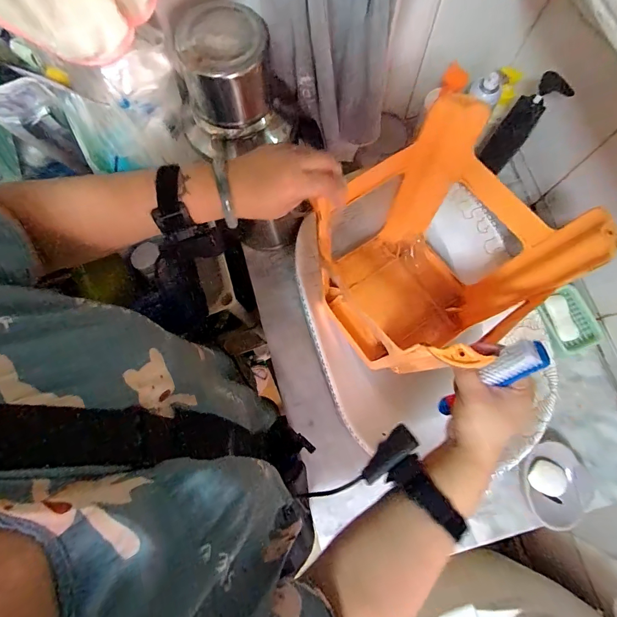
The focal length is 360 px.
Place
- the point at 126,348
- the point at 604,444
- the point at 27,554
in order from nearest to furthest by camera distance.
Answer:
1. the point at 27,554
2. the point at 126,348
3. the point at 604,444

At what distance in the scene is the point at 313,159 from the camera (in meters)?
0.373

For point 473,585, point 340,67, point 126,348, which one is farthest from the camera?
point 473,585

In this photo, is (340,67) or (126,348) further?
(340,67)

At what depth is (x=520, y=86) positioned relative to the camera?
0.656m

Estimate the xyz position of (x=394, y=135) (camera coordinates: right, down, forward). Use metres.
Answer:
(0.173, -0.351, 0.737)

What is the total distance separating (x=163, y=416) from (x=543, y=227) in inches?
21.89

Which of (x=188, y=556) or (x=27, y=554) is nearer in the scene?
(x=27, y=554)

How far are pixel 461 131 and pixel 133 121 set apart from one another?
0.436m

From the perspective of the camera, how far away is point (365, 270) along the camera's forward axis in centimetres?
71.6

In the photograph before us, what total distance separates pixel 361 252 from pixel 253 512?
1.687 feet

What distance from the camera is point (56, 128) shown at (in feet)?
1.319

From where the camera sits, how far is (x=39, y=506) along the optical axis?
18.6cm

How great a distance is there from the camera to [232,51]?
1.240ft

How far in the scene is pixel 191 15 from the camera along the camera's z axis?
399 millimetres

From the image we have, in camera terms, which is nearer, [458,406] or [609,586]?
[458,406]

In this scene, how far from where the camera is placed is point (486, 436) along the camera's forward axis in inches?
14.19

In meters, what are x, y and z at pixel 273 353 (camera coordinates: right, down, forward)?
(-0.070, 0.089, 0.722)

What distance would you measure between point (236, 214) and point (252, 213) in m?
0.018

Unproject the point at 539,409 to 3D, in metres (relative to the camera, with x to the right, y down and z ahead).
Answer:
(0.389, 0.170, 0.611)

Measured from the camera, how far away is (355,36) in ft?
1.358

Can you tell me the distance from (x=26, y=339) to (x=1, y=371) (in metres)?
0.032

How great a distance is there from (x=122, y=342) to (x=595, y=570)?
1133 millimetres
